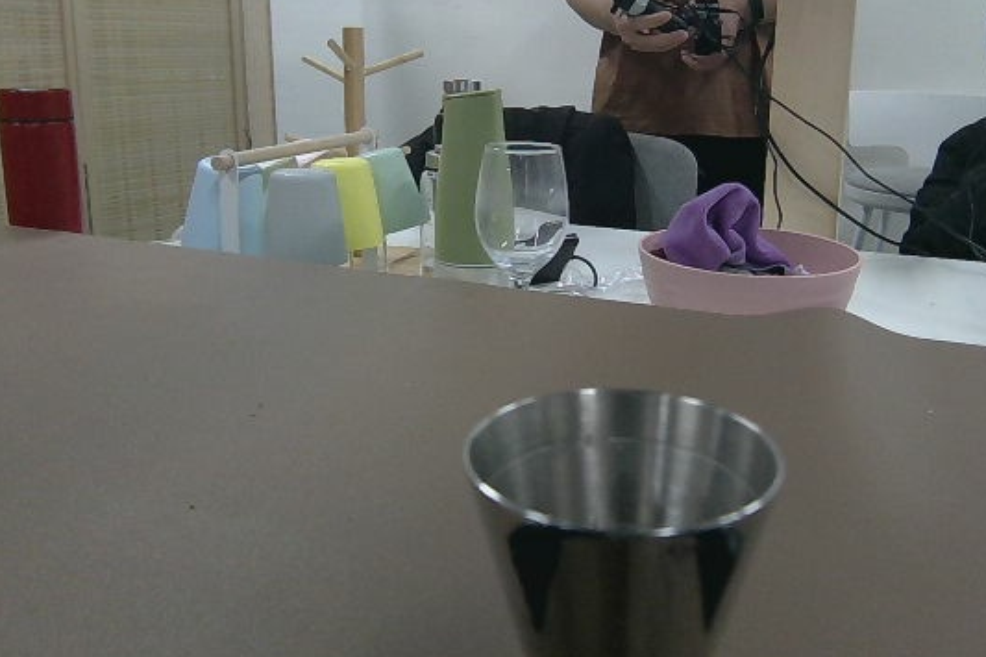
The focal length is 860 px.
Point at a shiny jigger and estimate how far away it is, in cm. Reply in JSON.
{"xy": [628, 500], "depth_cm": 15.2}
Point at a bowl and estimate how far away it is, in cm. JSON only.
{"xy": [668, 282], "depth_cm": 73.3}
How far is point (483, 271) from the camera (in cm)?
74.5
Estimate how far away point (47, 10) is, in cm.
154.0
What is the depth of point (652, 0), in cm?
134.6
